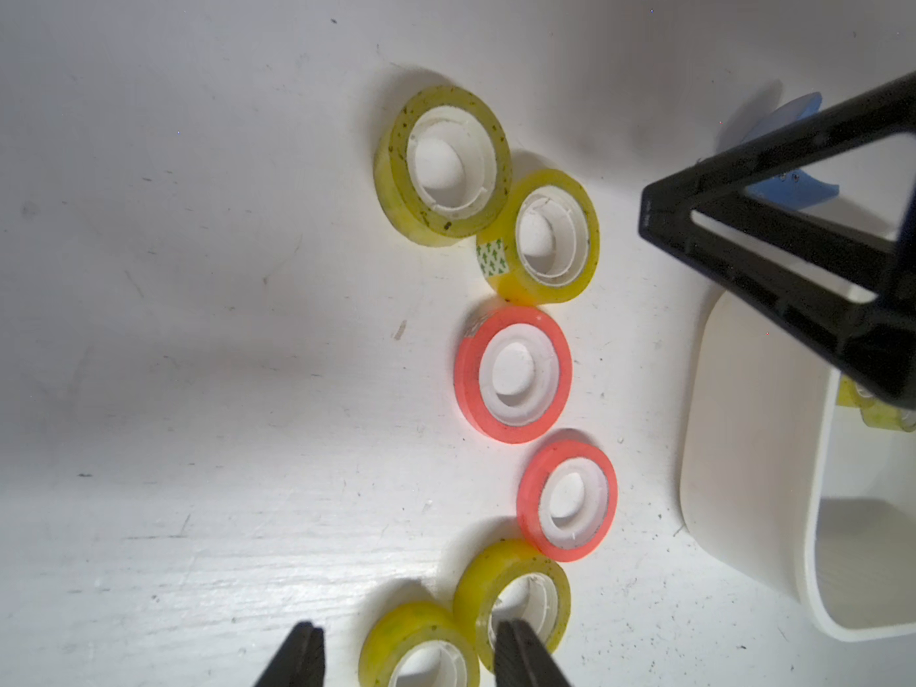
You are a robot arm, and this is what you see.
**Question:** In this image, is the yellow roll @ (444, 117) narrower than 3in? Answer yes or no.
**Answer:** yes

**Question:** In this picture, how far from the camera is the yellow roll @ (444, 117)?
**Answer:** approx. 15.8cm

